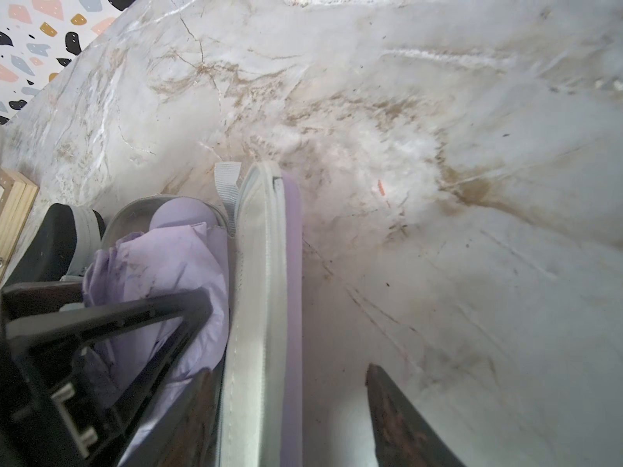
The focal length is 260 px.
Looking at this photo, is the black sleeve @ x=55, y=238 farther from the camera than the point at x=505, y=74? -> yes
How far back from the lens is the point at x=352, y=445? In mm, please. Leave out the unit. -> 128
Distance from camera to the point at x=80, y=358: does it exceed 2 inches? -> yes
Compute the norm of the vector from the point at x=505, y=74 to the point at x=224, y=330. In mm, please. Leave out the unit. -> 186
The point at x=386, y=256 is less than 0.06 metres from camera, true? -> no
